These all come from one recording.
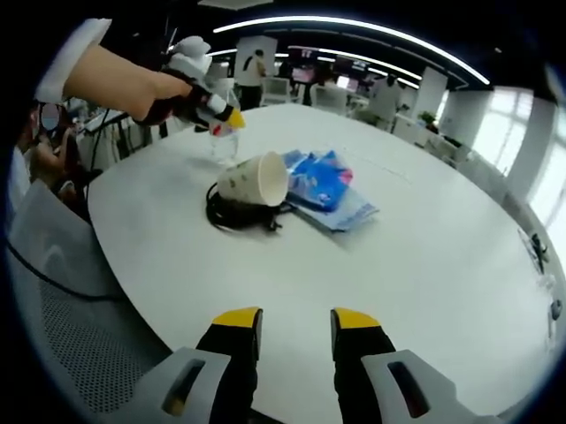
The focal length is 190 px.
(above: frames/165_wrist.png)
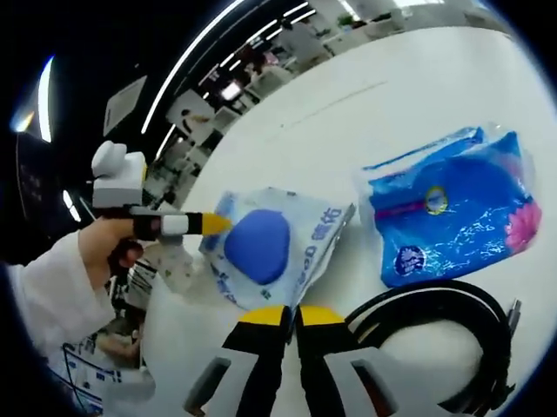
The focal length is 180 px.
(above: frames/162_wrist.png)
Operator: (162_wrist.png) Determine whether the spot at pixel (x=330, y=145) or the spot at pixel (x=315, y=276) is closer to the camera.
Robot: The spot at pixel (x=315, y=276)
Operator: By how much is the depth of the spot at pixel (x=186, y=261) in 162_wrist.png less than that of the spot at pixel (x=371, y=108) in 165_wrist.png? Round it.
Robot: 195 cm
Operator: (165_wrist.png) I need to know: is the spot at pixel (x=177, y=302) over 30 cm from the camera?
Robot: No
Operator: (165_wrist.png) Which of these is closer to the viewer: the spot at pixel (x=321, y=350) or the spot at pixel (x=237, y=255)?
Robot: The spot at pixel (x=321, y=350)
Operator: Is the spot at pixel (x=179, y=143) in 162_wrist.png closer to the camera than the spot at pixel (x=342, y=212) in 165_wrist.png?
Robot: No
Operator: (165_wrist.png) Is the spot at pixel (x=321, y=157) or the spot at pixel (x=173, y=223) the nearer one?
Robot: The spot at pixel (x=173, y=223)
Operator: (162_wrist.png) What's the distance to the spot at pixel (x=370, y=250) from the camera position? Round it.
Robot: ~12 cm
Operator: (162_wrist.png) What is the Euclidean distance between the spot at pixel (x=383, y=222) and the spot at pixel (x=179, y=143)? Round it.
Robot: ~526 cm
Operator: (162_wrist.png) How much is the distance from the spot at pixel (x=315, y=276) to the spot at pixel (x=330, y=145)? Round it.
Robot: ~17 cm
